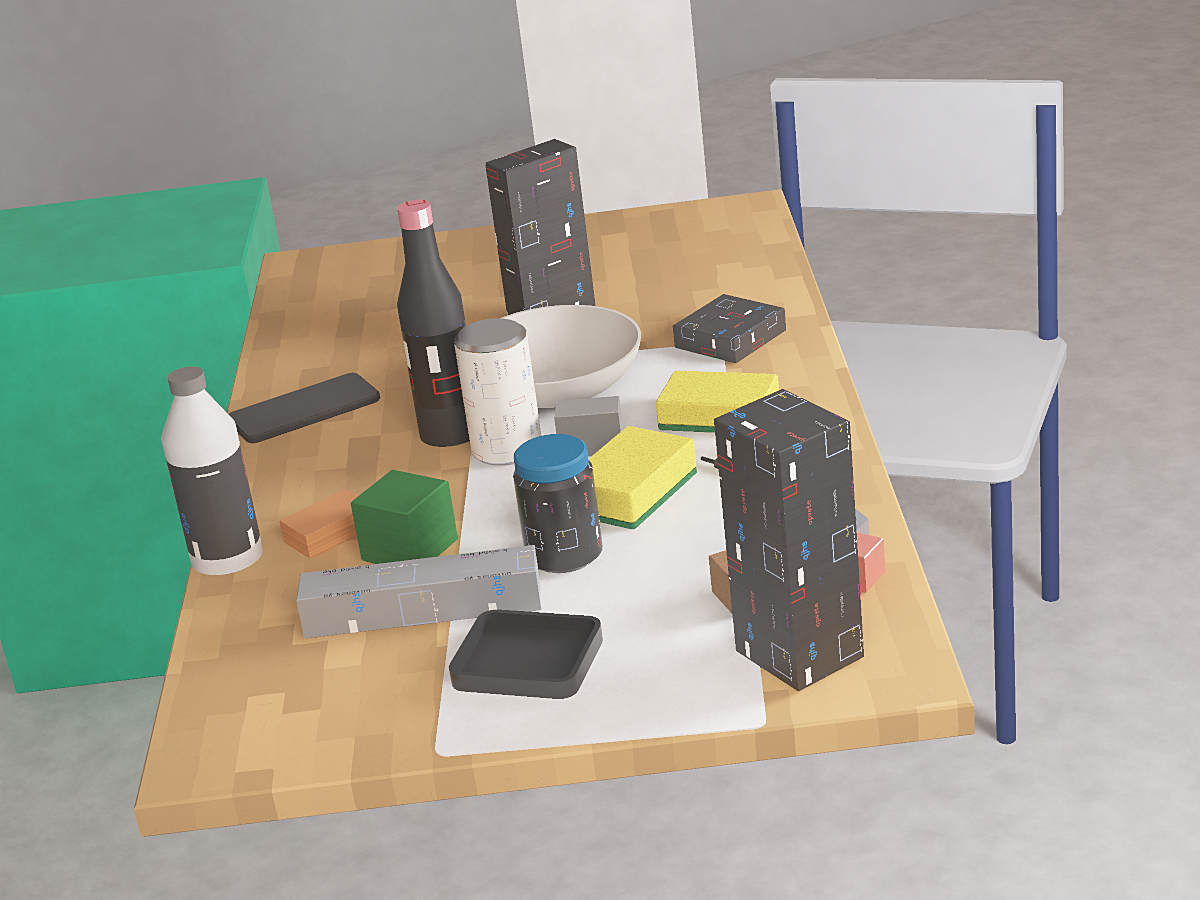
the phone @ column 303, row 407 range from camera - 6.6 feet
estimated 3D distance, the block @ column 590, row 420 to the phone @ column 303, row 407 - 1.1 feet
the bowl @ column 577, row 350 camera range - 6.7 feet
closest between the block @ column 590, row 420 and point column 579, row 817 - The block @ column 590, row 420
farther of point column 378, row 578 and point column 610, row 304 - Point column 610, row 304
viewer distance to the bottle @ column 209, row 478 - 5.7 feet
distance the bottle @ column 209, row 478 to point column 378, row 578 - 0.6 feet
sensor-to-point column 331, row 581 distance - 5.5 feet
